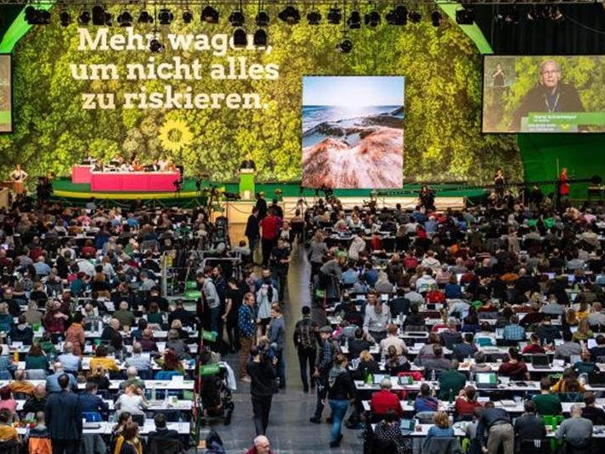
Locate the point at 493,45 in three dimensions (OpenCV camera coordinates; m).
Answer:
(5.03, -4.77, 39.44)

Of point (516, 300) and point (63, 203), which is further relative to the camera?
point (63, 203)

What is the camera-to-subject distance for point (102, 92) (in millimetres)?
40434

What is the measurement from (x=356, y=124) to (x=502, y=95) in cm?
404

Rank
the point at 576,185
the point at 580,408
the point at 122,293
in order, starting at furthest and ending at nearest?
the point at 576,185 > the point at 122,293 > the point at 580,408

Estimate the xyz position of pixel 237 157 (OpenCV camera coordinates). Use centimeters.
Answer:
(-179, -192, 4096)

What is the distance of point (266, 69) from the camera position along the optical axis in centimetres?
4047

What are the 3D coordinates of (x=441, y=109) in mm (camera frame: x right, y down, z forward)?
(3818, -3224, 41110)

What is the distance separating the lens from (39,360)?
1599 cm

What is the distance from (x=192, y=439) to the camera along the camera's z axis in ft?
50.5

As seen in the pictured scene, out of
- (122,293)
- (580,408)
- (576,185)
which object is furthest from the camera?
(576,185)

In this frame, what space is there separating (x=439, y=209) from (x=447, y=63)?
583 centimetres

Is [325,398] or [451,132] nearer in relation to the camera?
[325,398]

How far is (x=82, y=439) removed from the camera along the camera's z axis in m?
14.1

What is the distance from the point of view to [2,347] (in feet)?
53.5

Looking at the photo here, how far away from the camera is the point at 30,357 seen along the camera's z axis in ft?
52.5

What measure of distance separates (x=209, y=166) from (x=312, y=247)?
16639mm

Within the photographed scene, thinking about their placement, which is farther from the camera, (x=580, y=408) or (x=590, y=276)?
(x=590, y=276)

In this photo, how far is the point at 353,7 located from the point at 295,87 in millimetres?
3000

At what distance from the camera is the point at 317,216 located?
29.7 metres

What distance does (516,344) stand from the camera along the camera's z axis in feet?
58.8

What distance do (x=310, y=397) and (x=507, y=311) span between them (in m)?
2.82

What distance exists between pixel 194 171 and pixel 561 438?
2723 cm
